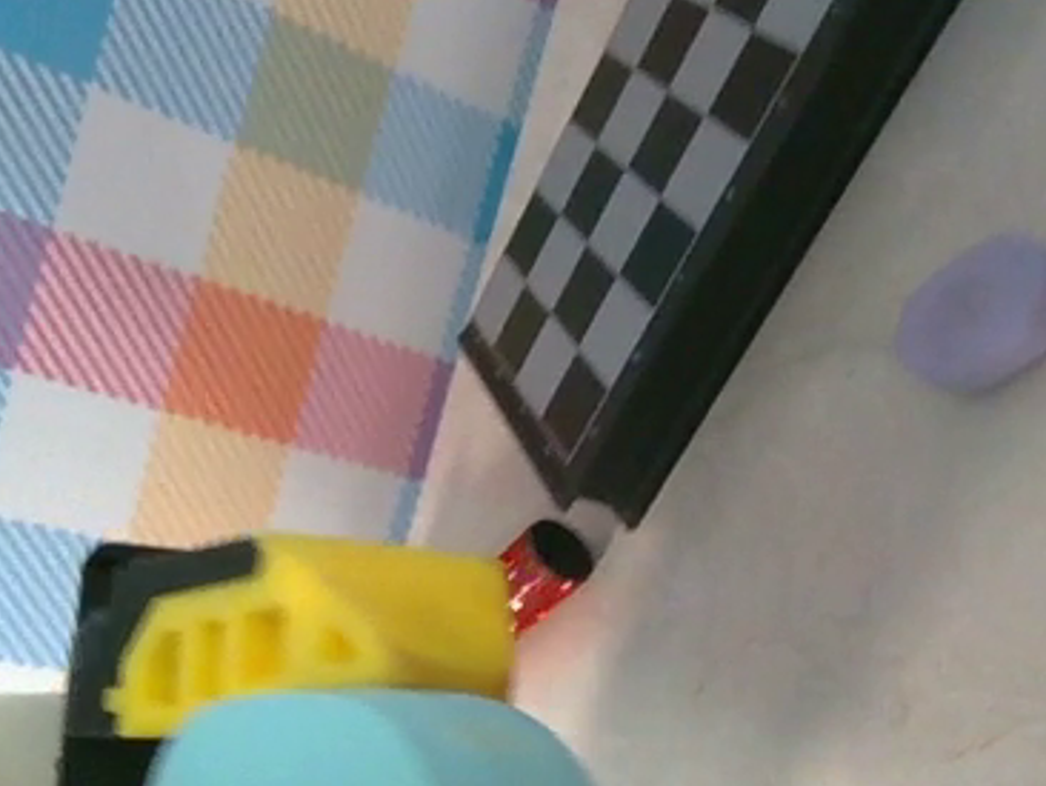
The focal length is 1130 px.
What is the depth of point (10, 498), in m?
0.672
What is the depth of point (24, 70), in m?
0.642
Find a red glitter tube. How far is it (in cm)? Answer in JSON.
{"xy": [550, 558], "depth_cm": 54.2}
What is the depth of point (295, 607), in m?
0.134
